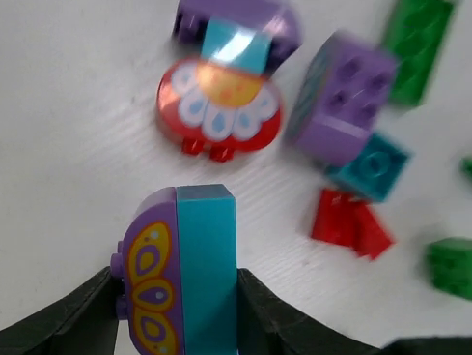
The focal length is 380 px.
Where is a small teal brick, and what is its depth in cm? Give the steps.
Location: (371, 176)
Endpoints: (352, 191), (383, 137)
Size in pixels = √((383 - 352)² + (191 - 137)²) = 62 px
Physical size ≈ 3.3 cm
Distance = focal length × physical size / size in pixels = 380 × 3.3 / 62 = 20.2 cm
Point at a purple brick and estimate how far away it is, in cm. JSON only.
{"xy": [351, 74], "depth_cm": 18.2}
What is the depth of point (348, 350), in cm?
6.8
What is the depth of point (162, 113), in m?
0.18
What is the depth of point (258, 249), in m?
0.23
